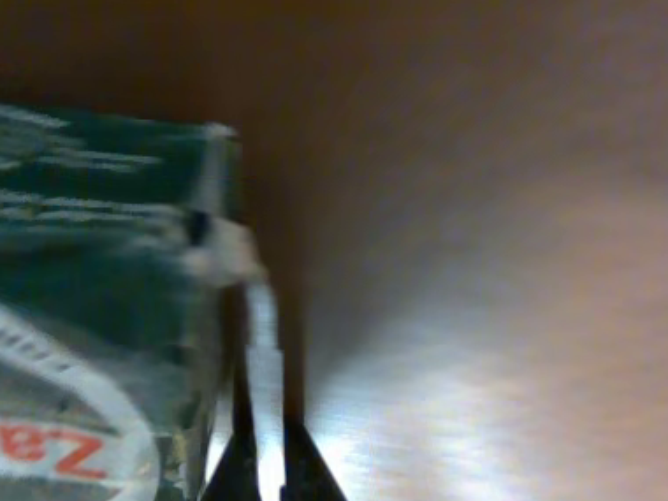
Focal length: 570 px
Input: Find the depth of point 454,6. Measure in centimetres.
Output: Point 454,6 has a depth from the camera of 6.2 centimetres.
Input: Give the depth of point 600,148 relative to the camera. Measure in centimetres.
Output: Measured from the camera, point 600,148 is 7.4 centimetres away.
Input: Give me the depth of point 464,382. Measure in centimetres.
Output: The distance between the lens and point 464,382 is 9.4 centimetres.
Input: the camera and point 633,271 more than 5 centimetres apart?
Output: yes
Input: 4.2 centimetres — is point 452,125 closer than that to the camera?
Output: no
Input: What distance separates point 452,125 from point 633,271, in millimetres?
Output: In the real scene, point 452,125 and point 633,271 are separated by 36 millimetres, point to point.
